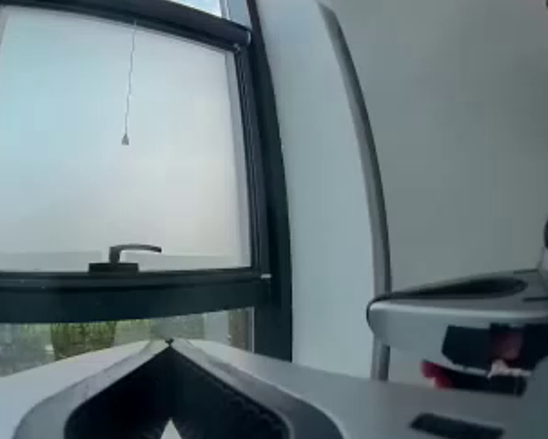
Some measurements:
Q1. Please determine how far apart the surface at (x=171, y=82) and the surface at (x=322, y=242) are. No need to be exact.
A1. 0.64 metres

Q2. Please tell me whether the surface at (x=278, y=86) or the surface at (x=322, y=242) is farther from the camera.
A2. the surface at (x=278, y=86)

Q3. How far off is the surface at (x=37, y=202) from whoever took this picture? No need to be exact.
A3. 0.45 metres

